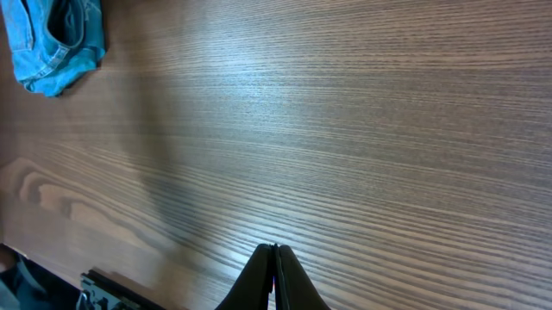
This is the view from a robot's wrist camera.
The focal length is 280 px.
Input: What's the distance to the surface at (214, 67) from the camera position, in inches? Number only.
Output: 13.4
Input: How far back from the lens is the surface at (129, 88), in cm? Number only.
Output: 42.0
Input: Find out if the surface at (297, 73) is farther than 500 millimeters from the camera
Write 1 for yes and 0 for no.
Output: 0
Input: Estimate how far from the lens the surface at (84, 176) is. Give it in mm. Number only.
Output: 500
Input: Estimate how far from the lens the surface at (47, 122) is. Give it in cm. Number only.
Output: 54.5
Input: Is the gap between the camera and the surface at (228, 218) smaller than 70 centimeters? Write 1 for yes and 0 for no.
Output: 1
